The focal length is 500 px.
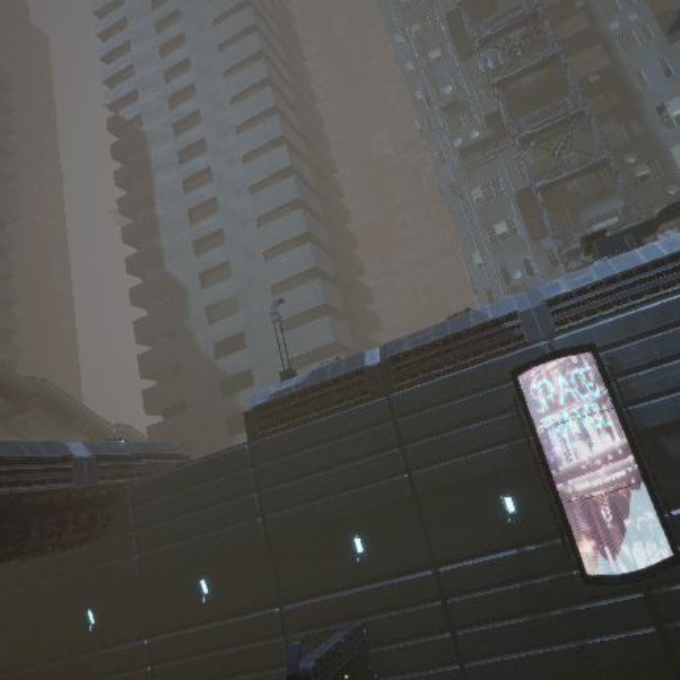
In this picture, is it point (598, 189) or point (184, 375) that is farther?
point (184, 375)

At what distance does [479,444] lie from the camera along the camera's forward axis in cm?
1631

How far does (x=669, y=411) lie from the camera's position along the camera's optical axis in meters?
14.0

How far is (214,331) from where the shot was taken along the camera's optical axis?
40311 mm

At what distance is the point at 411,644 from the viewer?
633 inches

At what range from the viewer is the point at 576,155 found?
29.3 meters

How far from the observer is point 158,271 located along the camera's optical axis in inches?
1762

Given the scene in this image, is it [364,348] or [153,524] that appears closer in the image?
[153,524]

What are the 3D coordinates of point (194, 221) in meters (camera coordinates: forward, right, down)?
(44.25, -11.92, -10.01)

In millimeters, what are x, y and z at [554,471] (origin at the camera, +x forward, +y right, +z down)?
(15331, 6897, 4193)

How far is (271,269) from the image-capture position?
128ft

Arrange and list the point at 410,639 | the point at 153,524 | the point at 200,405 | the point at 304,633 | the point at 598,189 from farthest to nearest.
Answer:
the point at 200,405, the point at 598,189, the point at 153,524, the point at 304,633, the point at 410,639

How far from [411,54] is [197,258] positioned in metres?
24.3

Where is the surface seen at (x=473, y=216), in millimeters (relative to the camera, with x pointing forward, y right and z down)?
(32941, 9047, -8290)

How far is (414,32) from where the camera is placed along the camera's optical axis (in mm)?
37981

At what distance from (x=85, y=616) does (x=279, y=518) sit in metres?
10.1

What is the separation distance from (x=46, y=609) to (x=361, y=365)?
57.1 feet

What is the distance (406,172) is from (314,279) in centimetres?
4071

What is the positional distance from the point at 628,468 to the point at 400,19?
41810mm

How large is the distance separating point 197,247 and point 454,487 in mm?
33292

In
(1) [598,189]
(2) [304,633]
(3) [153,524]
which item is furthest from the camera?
(1) [598,189]

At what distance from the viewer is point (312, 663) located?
1387 cm

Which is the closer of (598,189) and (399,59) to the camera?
(598,189)
